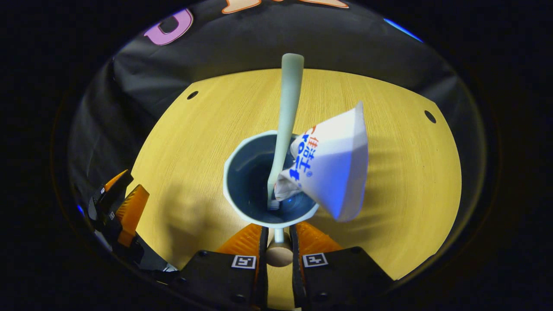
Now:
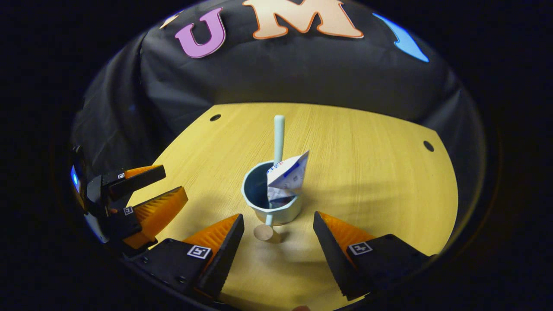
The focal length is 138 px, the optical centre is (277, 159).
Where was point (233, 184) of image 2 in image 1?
[211, 165]
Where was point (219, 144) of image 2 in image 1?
[195, 122]
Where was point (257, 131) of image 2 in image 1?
[236, 101]
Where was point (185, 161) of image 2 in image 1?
[163, 148]
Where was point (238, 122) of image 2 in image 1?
[215, 95]
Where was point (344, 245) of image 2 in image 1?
on the gripper
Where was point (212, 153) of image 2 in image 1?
[189, 132]
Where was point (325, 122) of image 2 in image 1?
[313, 86]
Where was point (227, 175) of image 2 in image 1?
[205, 155]
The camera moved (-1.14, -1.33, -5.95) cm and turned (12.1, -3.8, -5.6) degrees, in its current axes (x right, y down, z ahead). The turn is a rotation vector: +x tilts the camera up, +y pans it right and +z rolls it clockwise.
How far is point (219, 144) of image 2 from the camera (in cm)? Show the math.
Match in image 1: (195, 122)
Lens distortion: too large to triangulate
Depth by eye ~ 46.1 cm
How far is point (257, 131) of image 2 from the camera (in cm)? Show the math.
Match in image 1: (236, 101)
Lens distortion: too large to triangulate
Depth by eye ~ 47.2 cm
